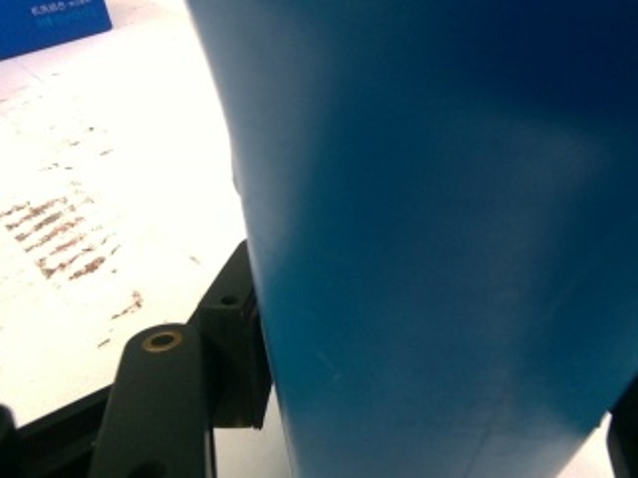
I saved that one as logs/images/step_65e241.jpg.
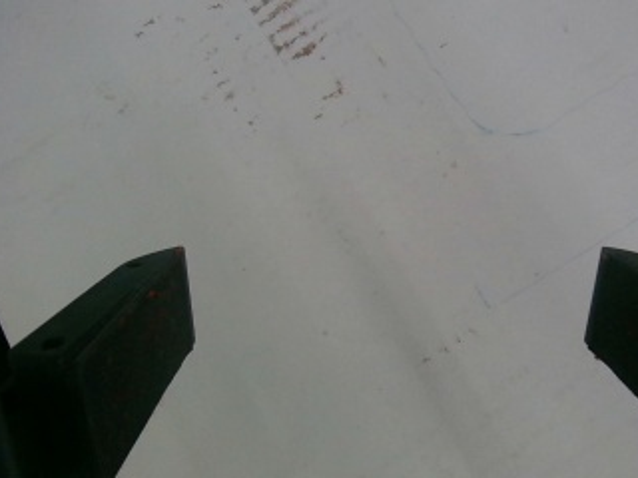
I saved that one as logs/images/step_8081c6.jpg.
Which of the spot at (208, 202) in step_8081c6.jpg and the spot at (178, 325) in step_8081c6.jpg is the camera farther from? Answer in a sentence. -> The spot at (208, 202) in step_8081c6.jpg is more distant.
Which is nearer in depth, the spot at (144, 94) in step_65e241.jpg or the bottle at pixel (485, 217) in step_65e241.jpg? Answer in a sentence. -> That's the bottle at pixel (485, 217) in step_65e241.jpg.
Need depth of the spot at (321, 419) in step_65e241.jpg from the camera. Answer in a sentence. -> Its depth is about 7.1 centimeters.
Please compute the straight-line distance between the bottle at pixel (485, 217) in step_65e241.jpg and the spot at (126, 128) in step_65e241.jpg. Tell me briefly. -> Just about 29.5 centimeters.
